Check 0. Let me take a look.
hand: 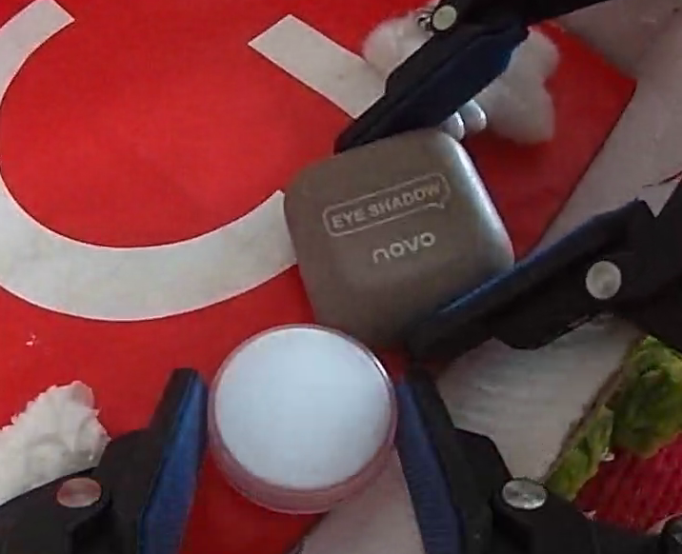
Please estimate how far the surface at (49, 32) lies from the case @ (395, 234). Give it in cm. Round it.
13 cm.

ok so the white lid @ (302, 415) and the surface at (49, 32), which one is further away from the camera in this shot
The surface at (49, 32).

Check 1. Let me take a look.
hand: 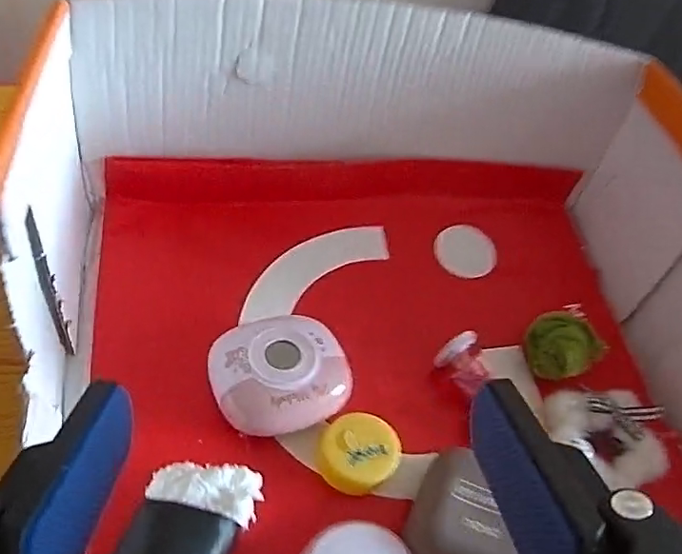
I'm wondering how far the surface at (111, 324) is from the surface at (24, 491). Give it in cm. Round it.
17 cm.

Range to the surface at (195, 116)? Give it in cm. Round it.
25 cm.

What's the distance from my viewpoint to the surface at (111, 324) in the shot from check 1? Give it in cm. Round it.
24 cm.

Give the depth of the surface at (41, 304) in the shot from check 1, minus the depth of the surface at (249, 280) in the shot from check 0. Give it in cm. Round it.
3 cm.

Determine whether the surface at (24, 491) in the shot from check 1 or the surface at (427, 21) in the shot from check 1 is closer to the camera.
The surface at (24, 491) in the shot from check 1.

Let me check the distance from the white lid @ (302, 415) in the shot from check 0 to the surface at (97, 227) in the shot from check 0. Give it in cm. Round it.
7 cm.

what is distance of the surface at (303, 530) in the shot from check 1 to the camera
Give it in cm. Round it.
20 cm.

